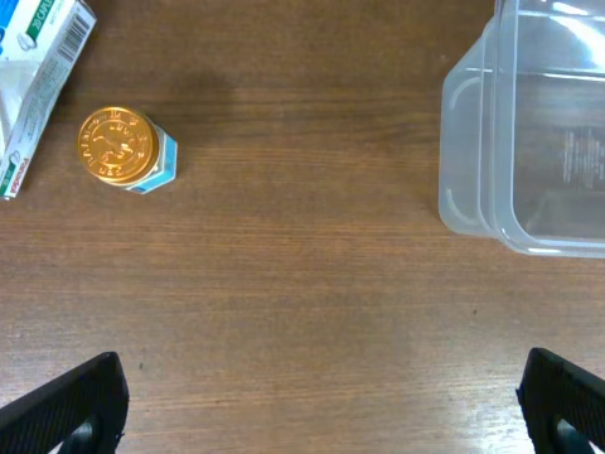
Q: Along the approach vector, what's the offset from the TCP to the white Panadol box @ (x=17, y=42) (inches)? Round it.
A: about 7in
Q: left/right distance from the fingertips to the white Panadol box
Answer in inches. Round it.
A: 7in left
